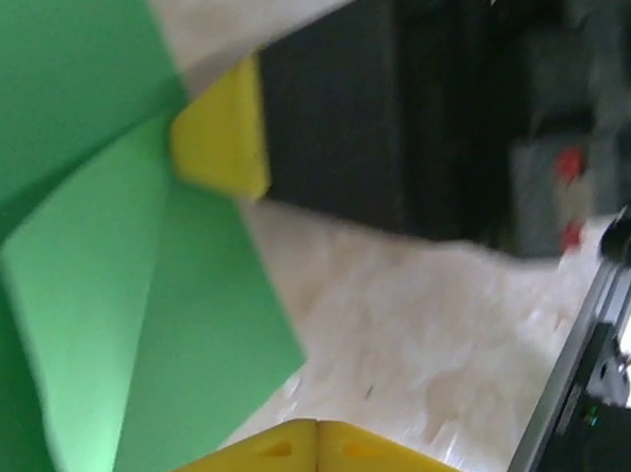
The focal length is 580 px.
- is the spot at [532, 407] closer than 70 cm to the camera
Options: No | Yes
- Yes
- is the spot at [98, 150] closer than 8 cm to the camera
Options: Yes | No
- No
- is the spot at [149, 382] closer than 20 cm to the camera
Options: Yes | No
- Yes
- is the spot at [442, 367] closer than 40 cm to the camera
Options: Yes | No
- Yes
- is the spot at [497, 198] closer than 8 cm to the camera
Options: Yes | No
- No
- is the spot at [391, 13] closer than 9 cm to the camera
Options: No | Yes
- No
